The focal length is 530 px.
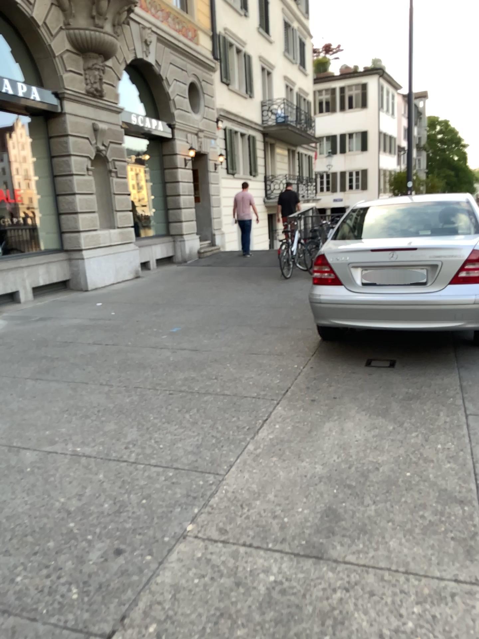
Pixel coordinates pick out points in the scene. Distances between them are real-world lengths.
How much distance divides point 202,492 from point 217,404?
3.94 ft

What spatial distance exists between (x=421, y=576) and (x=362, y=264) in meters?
2.83

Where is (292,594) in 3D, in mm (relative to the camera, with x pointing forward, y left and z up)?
(1943, -189, -1016)

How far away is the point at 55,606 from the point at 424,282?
3.47m

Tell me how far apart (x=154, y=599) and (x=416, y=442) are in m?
1.80

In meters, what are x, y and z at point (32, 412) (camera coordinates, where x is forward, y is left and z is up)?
(3.82, 1.50, -0.68)

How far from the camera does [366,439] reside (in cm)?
317

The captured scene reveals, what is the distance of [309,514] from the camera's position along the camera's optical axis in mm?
2428

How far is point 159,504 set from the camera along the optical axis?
2566 millimetres

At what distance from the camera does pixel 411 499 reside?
2.51 metres

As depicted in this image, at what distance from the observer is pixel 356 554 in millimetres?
2141

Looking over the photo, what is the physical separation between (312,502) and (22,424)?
7.00 ft

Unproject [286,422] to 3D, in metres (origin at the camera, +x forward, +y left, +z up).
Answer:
(3.48, -0.31, -0.69)

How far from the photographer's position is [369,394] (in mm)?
3914

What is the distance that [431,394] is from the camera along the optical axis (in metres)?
3.85

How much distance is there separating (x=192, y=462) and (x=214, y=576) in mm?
954

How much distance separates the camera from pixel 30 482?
9.34 feet

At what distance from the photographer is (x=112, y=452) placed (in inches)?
124
